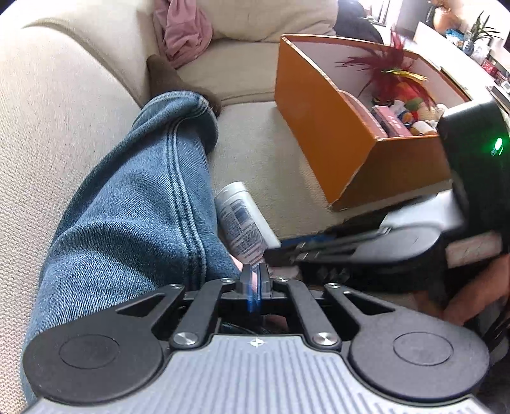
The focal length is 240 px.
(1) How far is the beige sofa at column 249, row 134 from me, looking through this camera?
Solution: 12.6 inches
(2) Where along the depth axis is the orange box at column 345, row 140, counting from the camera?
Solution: 7.8 inches
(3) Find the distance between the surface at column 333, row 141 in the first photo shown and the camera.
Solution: 8.6 inches
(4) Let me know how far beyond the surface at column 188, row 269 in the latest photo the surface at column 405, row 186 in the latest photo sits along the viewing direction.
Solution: 4.9 inches
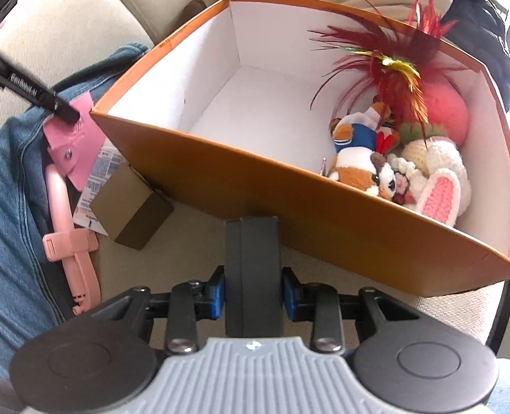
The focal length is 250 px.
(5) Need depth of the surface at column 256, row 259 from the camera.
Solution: 4.7 inches
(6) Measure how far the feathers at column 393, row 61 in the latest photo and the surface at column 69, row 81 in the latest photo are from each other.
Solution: 14.0 inches
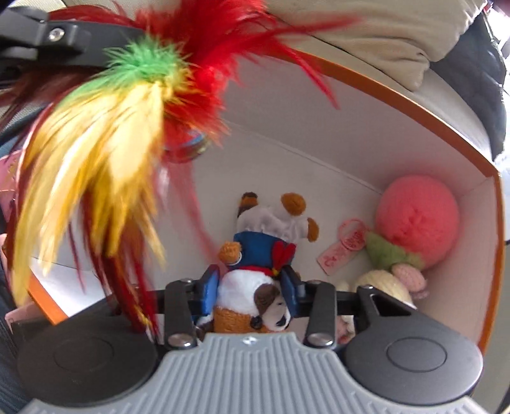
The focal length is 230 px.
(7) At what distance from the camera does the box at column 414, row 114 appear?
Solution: 4.3 inches
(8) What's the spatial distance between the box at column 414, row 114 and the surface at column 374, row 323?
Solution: 4.9 inches
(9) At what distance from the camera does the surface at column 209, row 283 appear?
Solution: 4.1 inches
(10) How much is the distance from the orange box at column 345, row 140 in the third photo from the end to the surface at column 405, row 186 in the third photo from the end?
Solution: 4.8 inches
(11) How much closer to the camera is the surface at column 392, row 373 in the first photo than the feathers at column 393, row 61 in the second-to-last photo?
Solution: 4.4 inches
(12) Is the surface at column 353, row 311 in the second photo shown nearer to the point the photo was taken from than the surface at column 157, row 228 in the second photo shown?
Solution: Yes
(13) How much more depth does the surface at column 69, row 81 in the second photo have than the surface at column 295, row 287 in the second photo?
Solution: 4.7 inches
